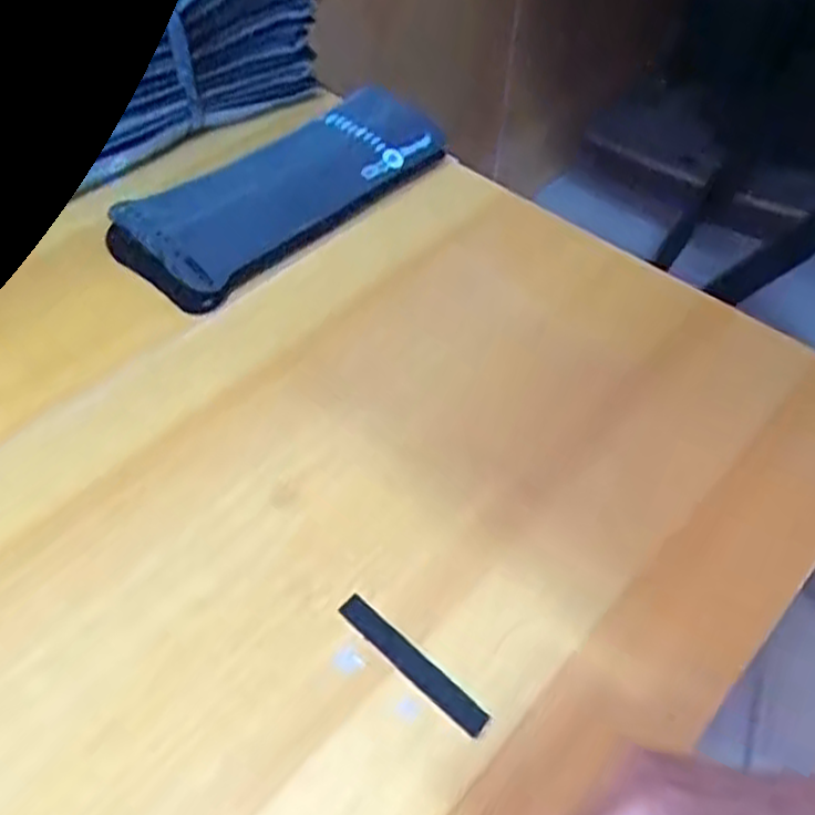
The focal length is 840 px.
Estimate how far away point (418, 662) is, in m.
0.320
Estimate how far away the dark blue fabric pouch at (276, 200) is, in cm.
49.0
